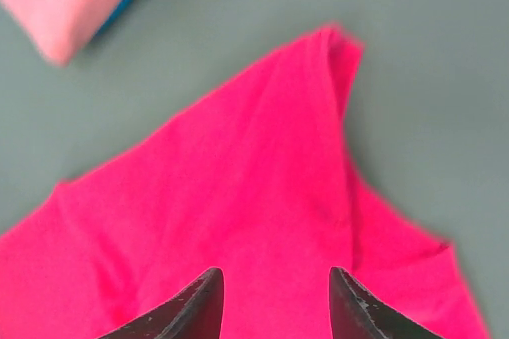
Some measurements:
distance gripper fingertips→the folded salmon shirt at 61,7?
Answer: That's about 219 millimeters.
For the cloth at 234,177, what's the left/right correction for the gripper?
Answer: Should be 28 millimeters to the left.
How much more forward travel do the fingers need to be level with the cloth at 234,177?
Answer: Still 101 millimeters.
